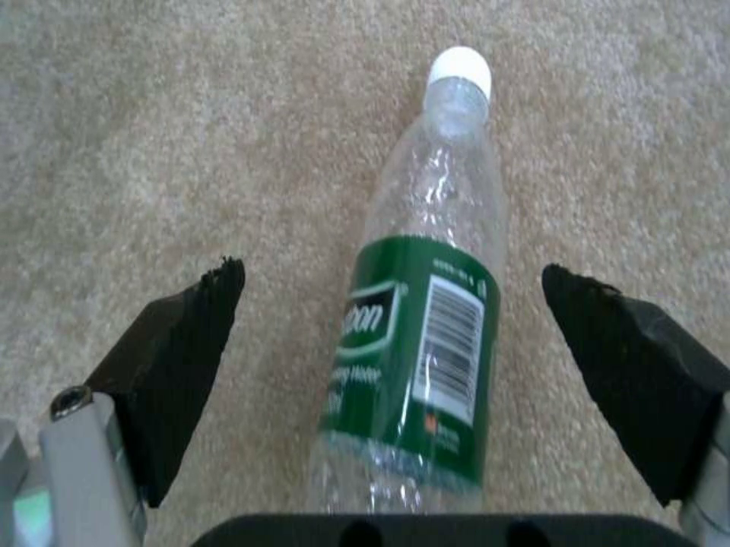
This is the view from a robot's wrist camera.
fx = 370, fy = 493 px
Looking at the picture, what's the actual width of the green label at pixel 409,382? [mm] 50
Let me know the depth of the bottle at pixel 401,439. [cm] 10.5
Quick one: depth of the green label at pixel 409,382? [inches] 4.3
